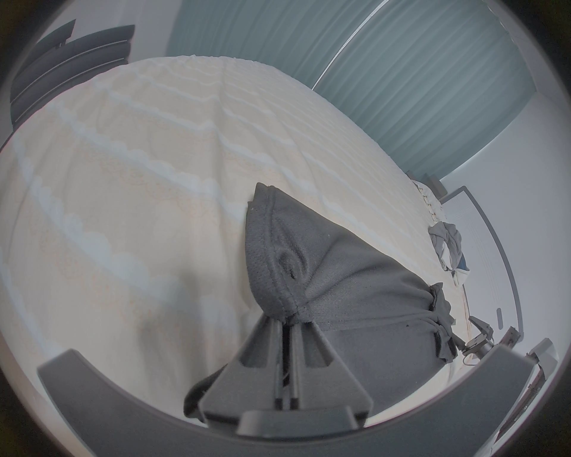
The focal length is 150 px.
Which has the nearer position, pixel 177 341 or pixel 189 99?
pixel 177 341

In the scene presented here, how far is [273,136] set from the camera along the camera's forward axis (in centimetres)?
20.0

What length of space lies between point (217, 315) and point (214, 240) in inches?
1.82

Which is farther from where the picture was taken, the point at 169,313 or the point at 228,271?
the point at 228,271

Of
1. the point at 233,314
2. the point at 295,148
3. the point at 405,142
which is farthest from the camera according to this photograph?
the point at 405,142

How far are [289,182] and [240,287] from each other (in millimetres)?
121

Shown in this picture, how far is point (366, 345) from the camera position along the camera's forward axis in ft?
0.437

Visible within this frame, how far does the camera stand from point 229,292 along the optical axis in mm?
86

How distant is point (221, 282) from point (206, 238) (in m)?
0.029

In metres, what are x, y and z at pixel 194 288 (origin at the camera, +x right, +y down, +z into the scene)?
(-0.051, 0.034, 0.077)

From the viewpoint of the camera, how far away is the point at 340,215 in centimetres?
19.4

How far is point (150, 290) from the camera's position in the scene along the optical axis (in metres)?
0.064

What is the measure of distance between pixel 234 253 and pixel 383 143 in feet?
5.787

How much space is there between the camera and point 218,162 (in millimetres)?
129

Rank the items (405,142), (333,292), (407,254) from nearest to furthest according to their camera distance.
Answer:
(333,292) → (407,254) → (405,142)

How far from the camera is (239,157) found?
0.477ft

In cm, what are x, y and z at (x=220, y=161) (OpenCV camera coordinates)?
(-5.9, -6.3, 13.0)

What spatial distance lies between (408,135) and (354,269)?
1753mm

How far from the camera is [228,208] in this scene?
11.4 centimetres

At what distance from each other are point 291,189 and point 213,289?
121mm

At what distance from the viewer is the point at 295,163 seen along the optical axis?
0.636 feet

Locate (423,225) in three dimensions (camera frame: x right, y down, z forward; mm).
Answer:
(600, -16, 533)

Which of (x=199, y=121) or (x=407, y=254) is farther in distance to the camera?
(x=407, y=254)
